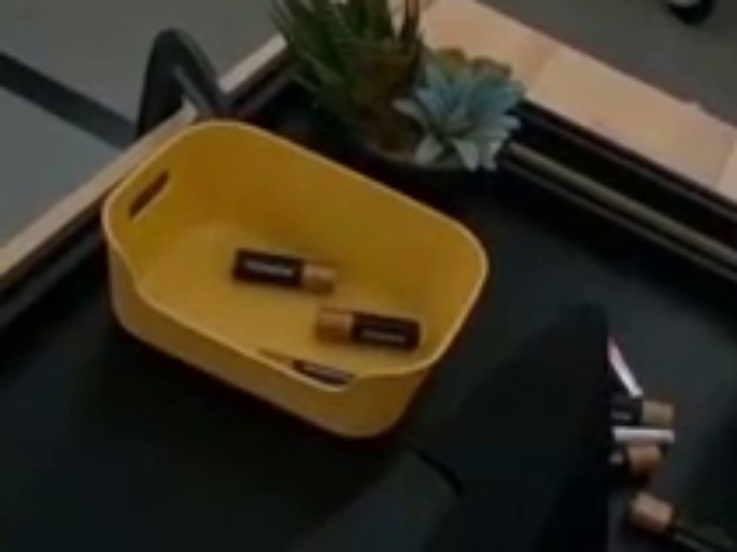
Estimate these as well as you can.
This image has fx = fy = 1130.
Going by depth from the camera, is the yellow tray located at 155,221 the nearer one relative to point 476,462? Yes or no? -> no
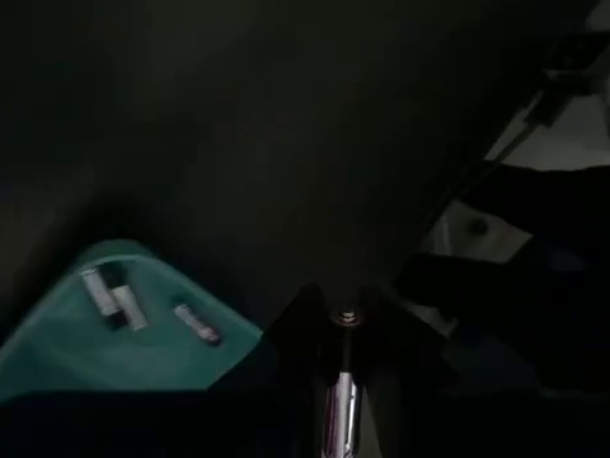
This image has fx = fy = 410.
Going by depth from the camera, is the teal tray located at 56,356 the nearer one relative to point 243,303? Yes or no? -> yes
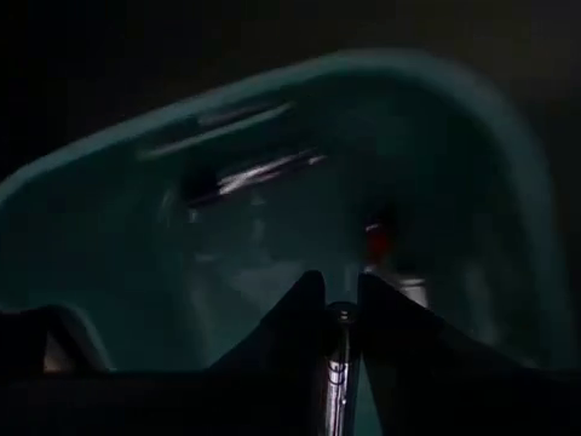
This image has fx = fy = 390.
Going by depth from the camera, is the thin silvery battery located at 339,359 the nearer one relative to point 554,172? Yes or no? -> yes
